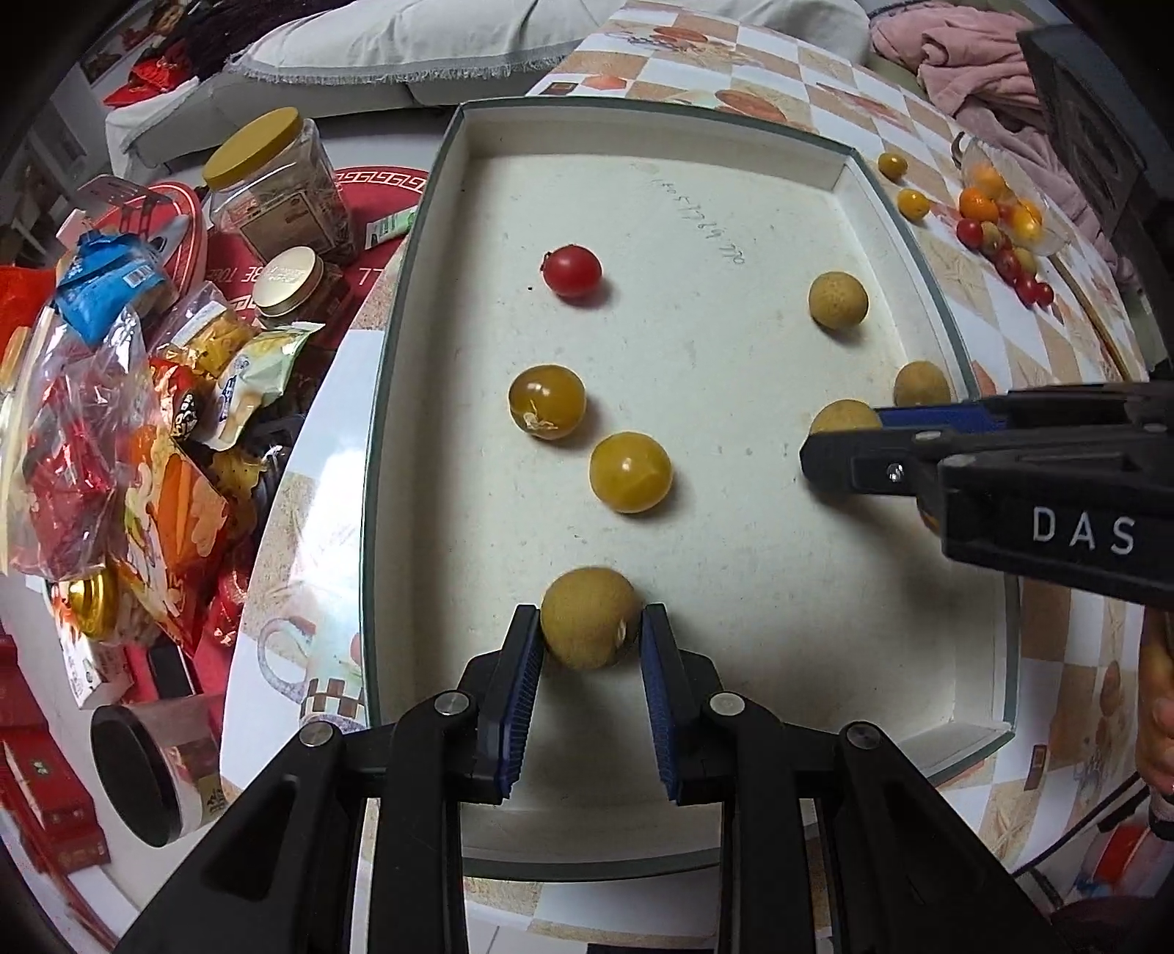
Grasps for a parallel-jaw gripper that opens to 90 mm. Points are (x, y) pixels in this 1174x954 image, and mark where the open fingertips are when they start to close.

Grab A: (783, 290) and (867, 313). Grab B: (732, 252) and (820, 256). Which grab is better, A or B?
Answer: A

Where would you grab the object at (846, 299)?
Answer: [[786, 274], [870, 350]]

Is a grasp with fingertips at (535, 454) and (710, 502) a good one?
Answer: No

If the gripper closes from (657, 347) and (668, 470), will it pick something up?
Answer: No

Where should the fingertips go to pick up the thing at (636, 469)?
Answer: [[621, 413], [634, 554]]

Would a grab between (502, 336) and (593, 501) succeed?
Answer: No

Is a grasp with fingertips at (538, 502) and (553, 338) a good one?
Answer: Yes

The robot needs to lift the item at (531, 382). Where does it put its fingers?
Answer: [[488, 505], [602, 336]]

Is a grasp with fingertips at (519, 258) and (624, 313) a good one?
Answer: Yes

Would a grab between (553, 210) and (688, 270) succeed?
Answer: No

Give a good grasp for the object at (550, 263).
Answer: [[516, 283], [629, 287]]

